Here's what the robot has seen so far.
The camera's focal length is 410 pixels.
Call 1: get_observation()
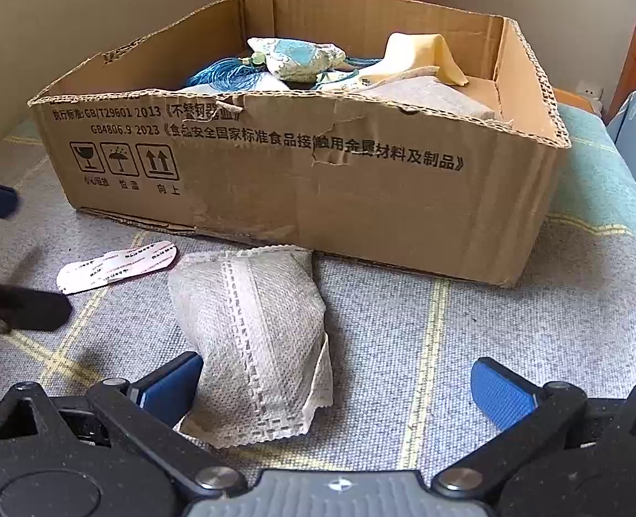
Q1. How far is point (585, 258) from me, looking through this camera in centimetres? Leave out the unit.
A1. 18.4

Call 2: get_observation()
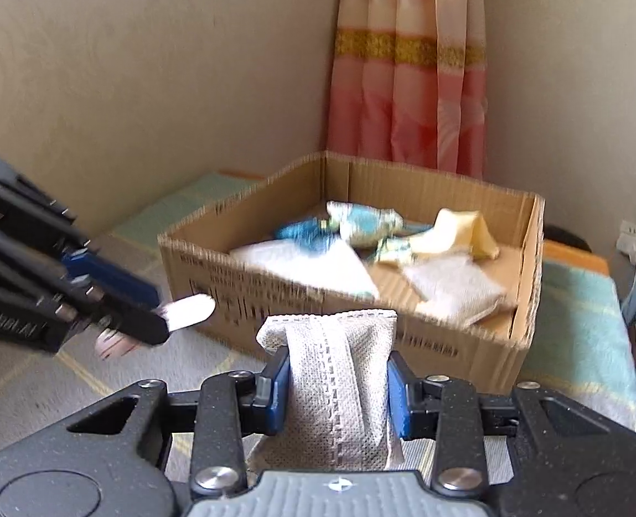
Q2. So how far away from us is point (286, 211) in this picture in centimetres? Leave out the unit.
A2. 43.5

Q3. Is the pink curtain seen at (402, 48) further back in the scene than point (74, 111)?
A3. yes

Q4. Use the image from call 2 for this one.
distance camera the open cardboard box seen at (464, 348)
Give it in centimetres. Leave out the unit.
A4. 20.5

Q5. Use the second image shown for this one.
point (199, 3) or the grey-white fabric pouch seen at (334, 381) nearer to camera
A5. grey-white fabric pouch seen at (334, 381)

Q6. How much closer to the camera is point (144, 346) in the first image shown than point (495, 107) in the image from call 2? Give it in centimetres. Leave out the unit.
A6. 91.9

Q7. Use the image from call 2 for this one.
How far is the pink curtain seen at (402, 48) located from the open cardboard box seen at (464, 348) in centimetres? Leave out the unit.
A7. 75.1

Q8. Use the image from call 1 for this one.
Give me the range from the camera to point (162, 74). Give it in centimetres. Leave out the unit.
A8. 27.3

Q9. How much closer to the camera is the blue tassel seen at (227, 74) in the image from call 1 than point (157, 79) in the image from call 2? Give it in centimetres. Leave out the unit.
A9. 21.4

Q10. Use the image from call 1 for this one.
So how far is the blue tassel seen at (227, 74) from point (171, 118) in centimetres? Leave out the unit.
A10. 12.8

